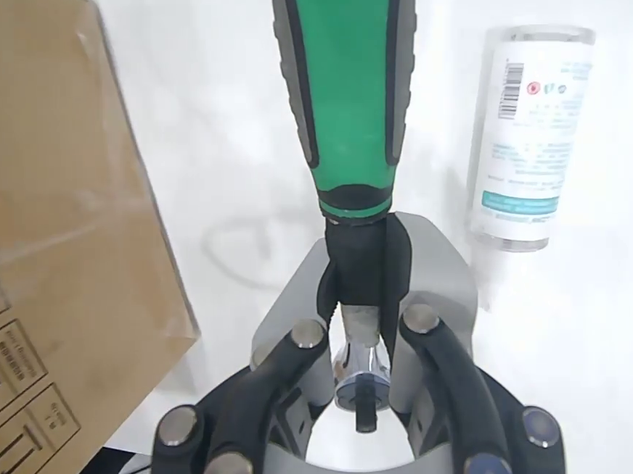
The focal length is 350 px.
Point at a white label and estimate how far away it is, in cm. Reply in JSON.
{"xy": [531, 139], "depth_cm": 14.5}
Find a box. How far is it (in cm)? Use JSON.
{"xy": [30, 204], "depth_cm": 16.4}
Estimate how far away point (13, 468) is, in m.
0.154
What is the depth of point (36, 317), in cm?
16.8
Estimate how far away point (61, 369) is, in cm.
18.0
